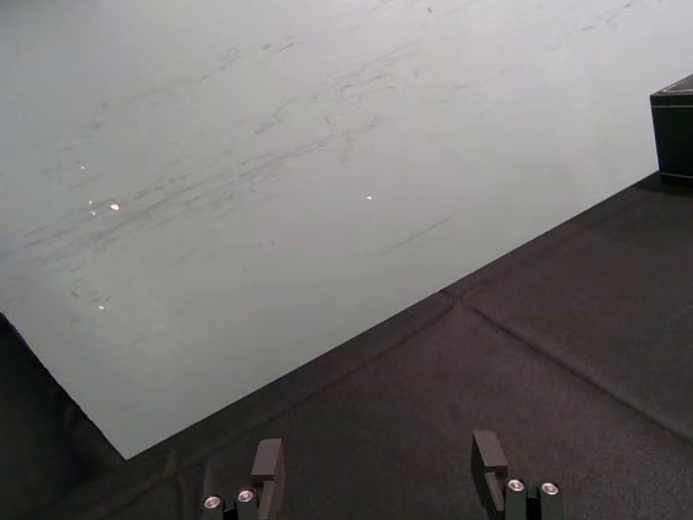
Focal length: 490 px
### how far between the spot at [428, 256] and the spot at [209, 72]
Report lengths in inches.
16.2 in.

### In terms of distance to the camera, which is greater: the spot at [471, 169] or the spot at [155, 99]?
The spot at [471, 169].

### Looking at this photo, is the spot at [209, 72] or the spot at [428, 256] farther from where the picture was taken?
The spot at [428, 256].

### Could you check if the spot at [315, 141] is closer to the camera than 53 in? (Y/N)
Y.

